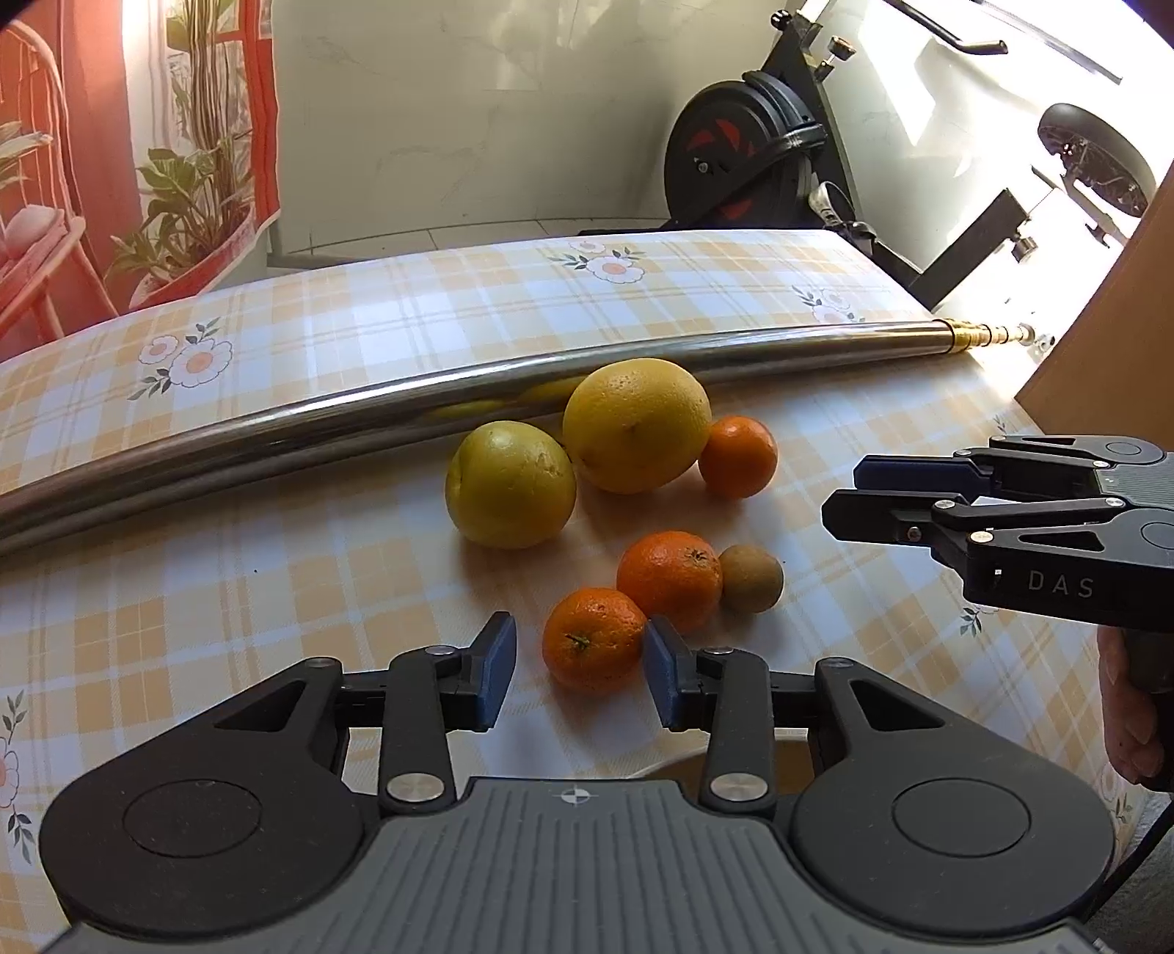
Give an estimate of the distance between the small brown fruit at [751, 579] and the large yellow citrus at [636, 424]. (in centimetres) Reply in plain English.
That's roughly 7.2 cm.
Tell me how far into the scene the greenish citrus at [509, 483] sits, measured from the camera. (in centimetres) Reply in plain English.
18.0 cm from the camera.
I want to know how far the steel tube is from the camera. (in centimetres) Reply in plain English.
Close to 19.2 cm.
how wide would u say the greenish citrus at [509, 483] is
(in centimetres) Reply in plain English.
Close to 4.6 cm.
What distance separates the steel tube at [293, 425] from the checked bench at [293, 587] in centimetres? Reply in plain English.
6.2 cm or so.
